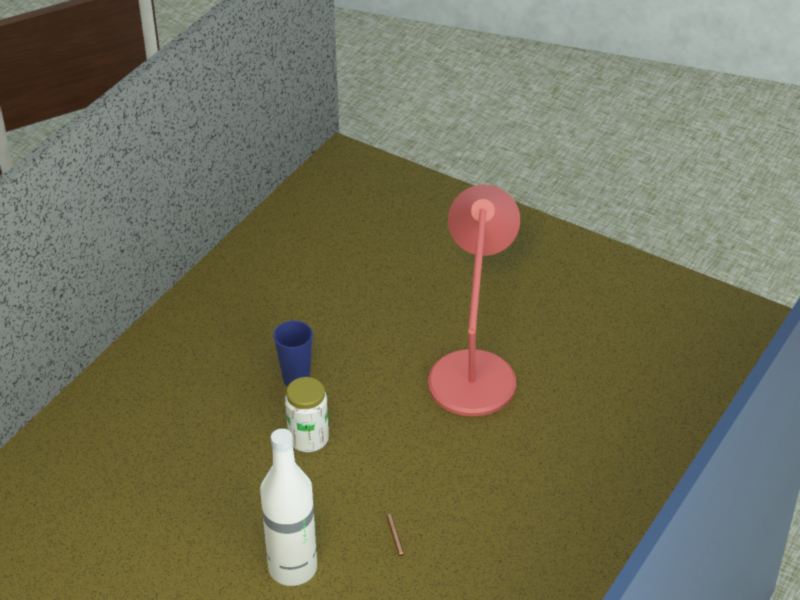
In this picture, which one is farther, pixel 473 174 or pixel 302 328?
pixel 473 174

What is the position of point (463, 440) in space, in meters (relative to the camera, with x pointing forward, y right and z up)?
(2.730, 0.106, -0.234)

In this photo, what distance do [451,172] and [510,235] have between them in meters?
1.670

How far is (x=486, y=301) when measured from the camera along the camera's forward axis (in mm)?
2973

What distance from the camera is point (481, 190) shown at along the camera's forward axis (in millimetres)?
2846

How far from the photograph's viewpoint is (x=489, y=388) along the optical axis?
2.791 metres

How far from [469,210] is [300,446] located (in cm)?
49.5

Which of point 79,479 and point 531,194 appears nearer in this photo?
point 79,479

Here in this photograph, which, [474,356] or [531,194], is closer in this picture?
[474,356]

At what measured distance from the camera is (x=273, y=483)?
2.381m

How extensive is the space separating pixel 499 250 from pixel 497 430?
0.328 meters

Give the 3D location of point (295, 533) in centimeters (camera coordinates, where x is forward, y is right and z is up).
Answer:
(243.2, -15.5, -34.7)

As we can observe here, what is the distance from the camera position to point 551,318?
9.645 feet

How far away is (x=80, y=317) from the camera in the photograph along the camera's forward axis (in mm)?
2786

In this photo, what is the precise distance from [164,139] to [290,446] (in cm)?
71.8

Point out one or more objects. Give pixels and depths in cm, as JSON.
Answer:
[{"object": "cup", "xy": [294, 349], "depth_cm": 273.9}, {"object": "bottle", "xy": [288, 516], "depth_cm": 240.1}]

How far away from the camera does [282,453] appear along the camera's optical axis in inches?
92.14

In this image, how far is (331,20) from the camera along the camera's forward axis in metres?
3.155
